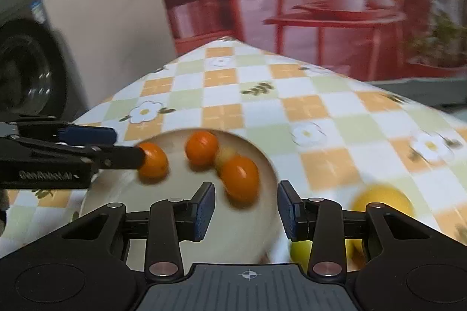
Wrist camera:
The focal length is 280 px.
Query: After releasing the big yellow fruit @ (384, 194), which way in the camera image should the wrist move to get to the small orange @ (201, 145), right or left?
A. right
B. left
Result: B. left
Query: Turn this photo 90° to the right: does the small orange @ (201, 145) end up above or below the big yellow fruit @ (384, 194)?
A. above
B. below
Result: A. above
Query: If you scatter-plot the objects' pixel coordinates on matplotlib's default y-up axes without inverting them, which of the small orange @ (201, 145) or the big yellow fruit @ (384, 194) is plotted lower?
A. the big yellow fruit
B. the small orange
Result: B. the small orange
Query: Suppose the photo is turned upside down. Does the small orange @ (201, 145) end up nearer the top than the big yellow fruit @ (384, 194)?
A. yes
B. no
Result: B. no
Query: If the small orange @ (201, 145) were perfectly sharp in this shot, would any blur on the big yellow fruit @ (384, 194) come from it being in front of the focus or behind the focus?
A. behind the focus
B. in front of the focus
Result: B. in front of the focus
